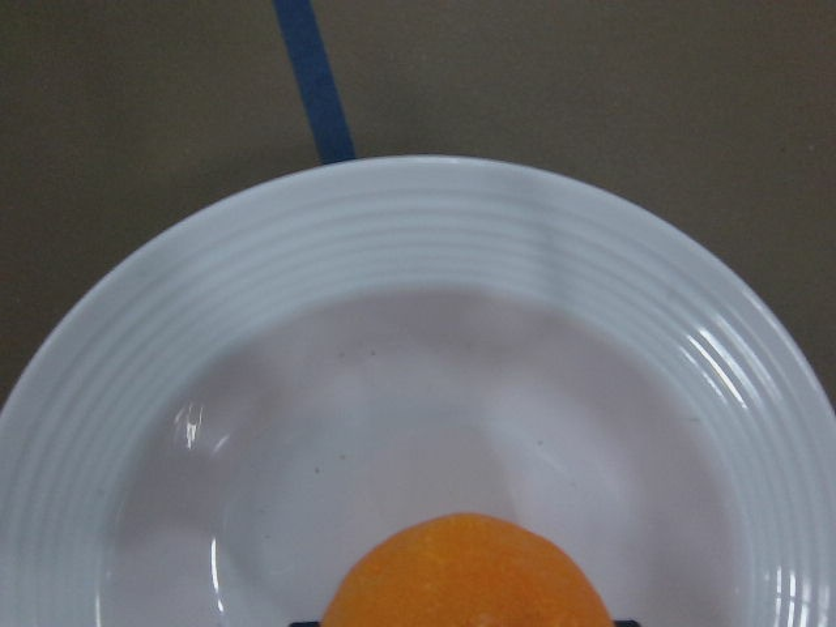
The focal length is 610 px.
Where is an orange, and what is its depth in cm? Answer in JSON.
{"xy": [464, 575], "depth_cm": 13.5}
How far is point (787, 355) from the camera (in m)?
0.147
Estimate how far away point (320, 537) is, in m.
0.168
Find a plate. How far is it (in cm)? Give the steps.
Pixel: (431, 261)
Edge pixels: (13, 391), (822, 391)
Size in the image = 822 - 13 = 809 px
Actual size ≈ 19.0 cm
Depth = focal length · actual size / size in the image = 610 · 19.0 / 809 = 14.3 cm
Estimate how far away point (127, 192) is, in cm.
16.5
